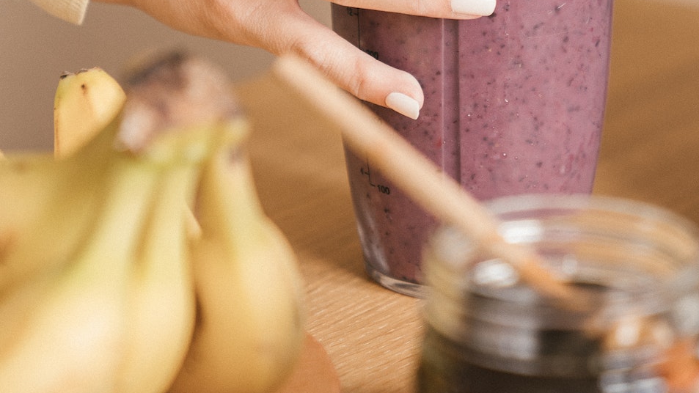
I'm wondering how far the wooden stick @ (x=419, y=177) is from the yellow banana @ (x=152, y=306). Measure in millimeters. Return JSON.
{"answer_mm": 90}
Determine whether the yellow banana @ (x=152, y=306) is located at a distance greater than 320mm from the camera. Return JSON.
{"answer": true}
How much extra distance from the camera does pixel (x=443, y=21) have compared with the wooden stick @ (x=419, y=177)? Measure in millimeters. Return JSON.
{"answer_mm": 208}
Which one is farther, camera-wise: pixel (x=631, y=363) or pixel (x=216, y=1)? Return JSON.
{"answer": "pixel (x=216, y=1)"}
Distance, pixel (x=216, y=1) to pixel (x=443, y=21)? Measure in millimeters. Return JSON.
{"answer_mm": 101}
